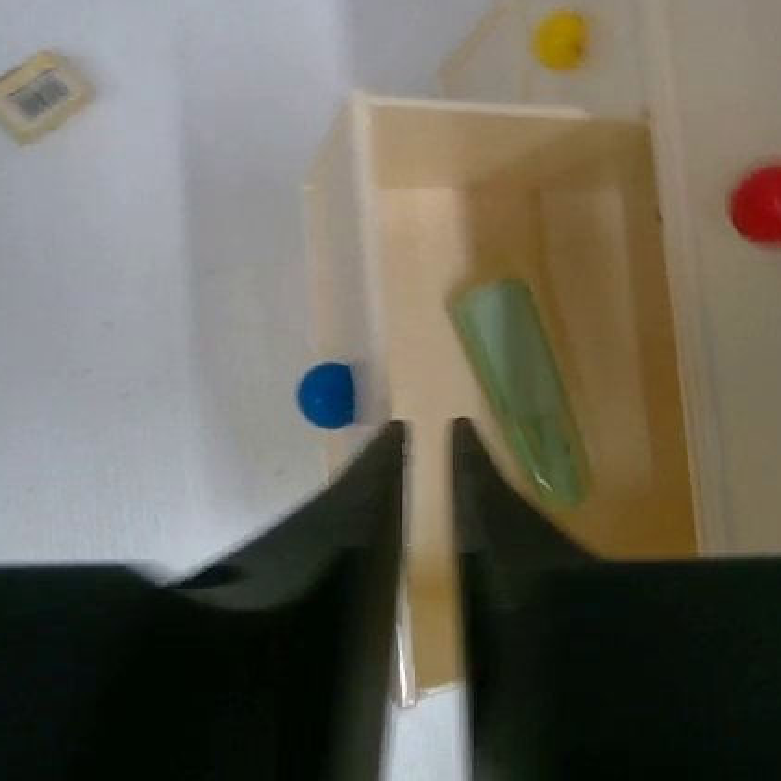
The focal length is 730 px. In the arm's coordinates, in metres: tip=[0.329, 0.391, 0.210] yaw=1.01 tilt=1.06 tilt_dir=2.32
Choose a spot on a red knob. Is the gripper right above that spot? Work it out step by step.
Red knob: pixel (774, 198)
Going straight down, the gripper lands at: (274, 439)
Gap right in the picture ≈ 0.071 m
Gap up in the picture ≈ 0.051 m
Picture right, in the arm's axes = (cos(yaw), sin(yaw)) = (cos(1.01), sin(1.01)) = (0.532, 0.847)
Picture up, in the arm's axes = (-sin(yaw), cos(yaw)) = (-0.847, 0.532)
Move = gap right × picture right + gap up × picture up = 0.071 × (0.532, 0.847) + 0.051 × (-0.847, 0.532) = (-0.005, 0.087) m
Target = tip + move = (0.329, 0.391) + (-0.005, 0.087) = (0.324, 0.478) m
Length of the move = √((-0.005)² + 0.087²) = 0.087 m
Lined up (within 0.02 m)? 0.087 ≥ 0.02, so no
